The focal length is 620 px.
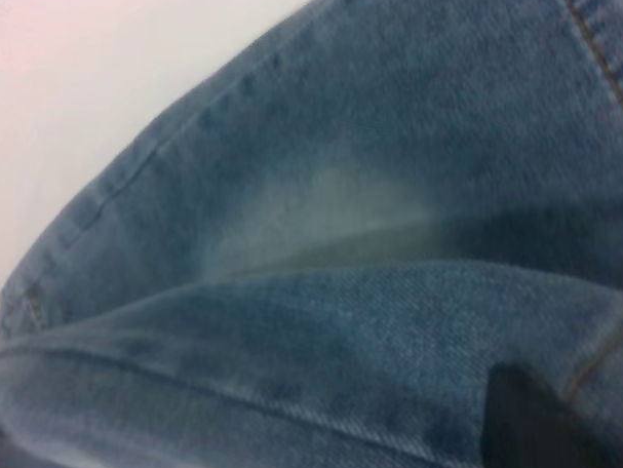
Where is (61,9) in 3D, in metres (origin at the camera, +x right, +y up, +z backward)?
(-0.149, 0.133, -0.374)

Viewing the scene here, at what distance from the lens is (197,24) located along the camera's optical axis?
1.010 ft

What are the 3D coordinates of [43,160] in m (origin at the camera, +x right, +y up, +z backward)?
(-0.169, 0.046, -0.396)

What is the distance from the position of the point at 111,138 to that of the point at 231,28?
0.345ft

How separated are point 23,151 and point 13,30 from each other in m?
0.078

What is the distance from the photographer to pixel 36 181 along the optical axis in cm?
40.2

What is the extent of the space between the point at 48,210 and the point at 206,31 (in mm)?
169

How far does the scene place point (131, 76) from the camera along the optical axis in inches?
13.36

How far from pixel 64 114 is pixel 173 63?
0.101 m

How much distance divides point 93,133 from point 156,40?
2.85 inches

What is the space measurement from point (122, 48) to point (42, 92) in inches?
3.22

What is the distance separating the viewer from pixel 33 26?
0.392 meters

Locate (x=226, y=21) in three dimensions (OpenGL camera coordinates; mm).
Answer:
(-40, 100, -296)

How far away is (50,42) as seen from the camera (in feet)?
1.255

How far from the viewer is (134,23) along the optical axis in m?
0.335

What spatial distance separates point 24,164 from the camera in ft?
1.343

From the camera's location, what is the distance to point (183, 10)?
1.028 ft

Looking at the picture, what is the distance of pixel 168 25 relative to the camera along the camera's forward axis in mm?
320
